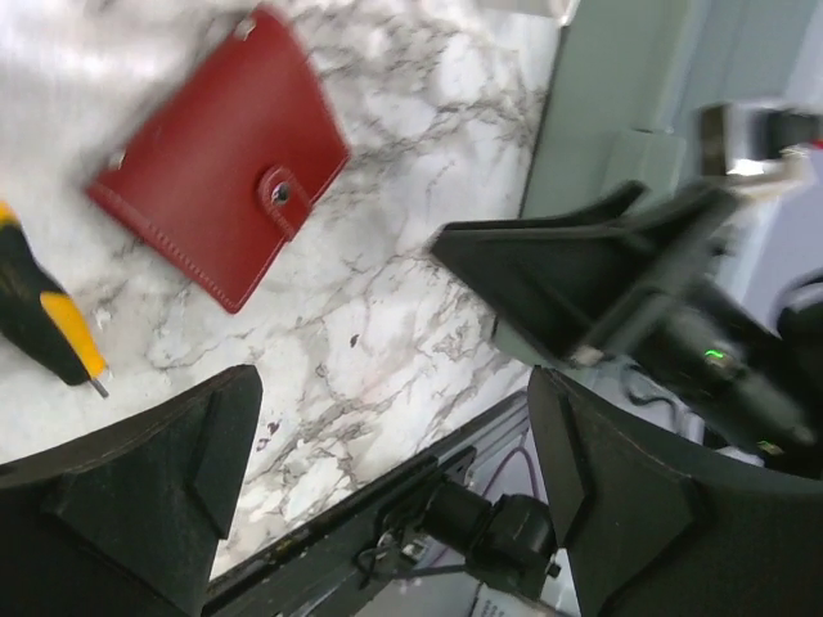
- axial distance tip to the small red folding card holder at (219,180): 3.4 in
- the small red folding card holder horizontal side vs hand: left
